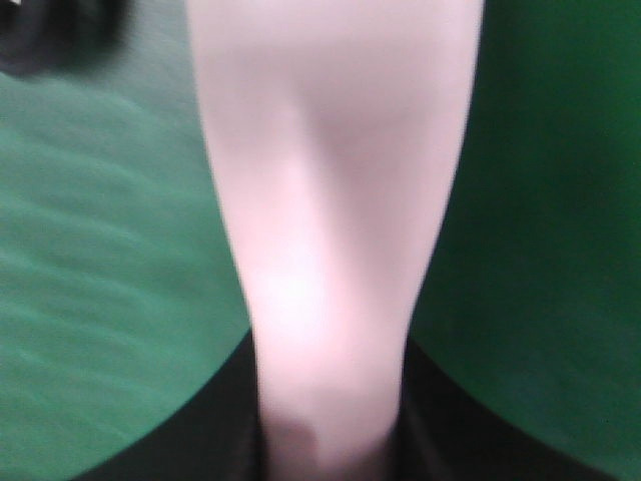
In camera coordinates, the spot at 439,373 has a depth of 0.091 metres.
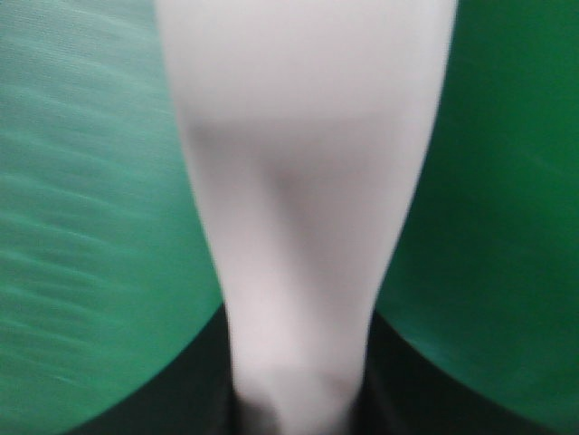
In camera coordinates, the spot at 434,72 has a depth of 0.131 metres.
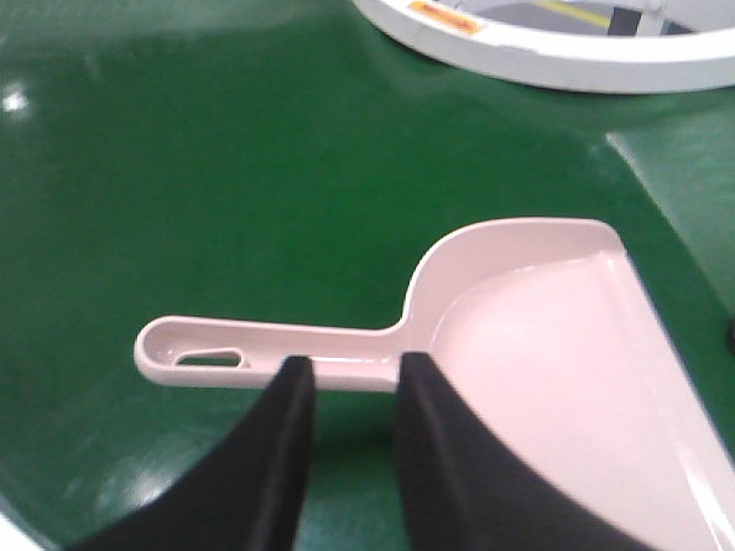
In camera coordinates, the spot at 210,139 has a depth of 0.520 metres.
